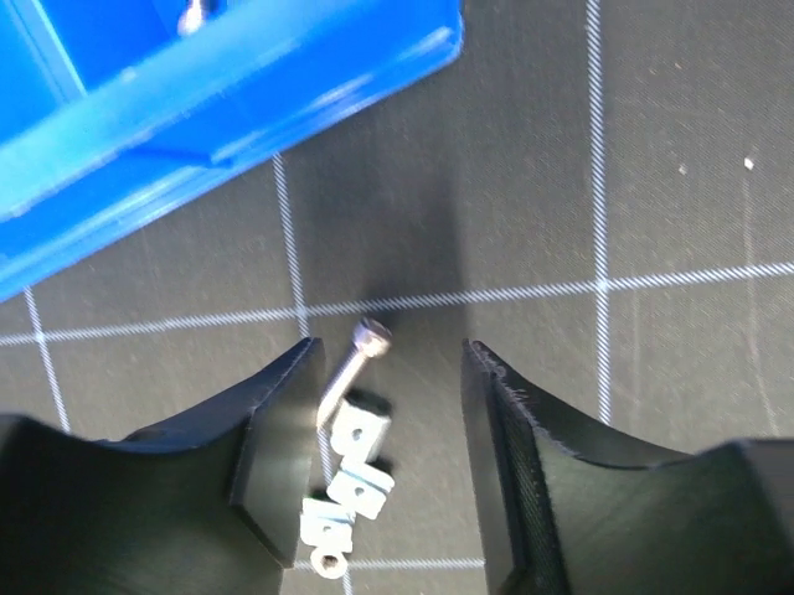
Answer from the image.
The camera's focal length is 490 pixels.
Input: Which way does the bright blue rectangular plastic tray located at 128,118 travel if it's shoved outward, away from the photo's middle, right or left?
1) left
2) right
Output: 1) left
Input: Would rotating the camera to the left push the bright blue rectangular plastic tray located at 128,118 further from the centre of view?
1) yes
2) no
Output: 2) no
